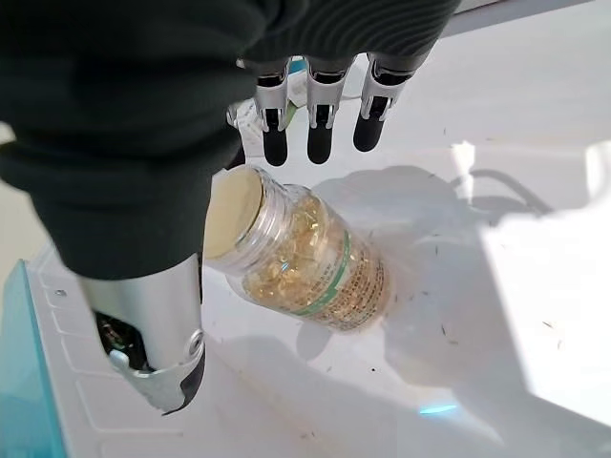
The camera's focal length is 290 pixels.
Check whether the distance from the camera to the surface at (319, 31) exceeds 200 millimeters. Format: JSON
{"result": false}
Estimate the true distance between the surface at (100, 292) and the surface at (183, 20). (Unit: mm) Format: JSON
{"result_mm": 54}
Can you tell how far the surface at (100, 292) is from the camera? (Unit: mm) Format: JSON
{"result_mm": 62}
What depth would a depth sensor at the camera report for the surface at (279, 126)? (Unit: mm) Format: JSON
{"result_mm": 139}
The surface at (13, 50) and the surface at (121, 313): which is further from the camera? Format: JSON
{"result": "surface at (121, 313)"}
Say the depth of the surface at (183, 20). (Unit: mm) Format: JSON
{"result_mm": 45}
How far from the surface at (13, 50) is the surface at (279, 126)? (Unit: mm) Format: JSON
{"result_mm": 106}
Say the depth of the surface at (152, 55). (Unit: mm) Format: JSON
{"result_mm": 44}
